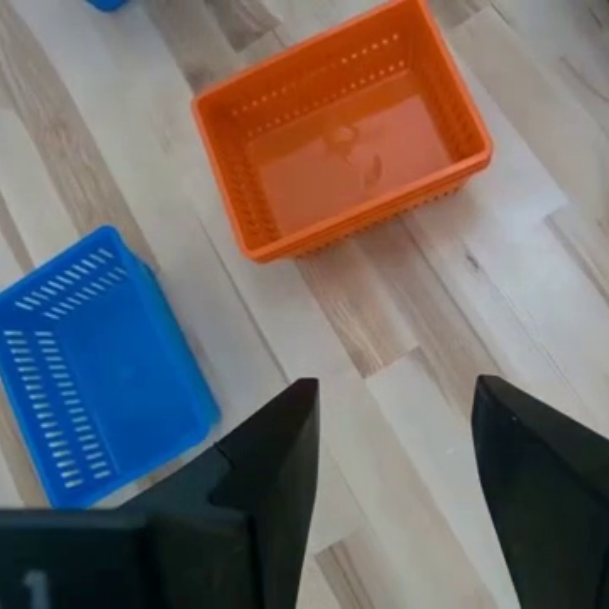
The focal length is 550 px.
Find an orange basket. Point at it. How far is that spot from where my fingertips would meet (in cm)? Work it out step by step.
Where the fingertips would meet: pixel (395, 400), depth: about 10.9 cm
Orange basket: pixel (347, 126), depth: about 38.7 cm
Ahead = object depth - fingertip depth = 38.7 - 10.9 = 27.8 cm
Right of the fingertips: about -0.7 cm
Down from the fingertips: about -14.8 cm
Straight-line distance = sqrt(ahead^2 + right^2 + down^2) = sqrt(27.8^2 + (-0.7)^2 + (-14.8)^2) = 31.5 cm
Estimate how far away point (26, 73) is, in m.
0.458
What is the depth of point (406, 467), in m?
0.353
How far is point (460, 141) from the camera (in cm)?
33.6
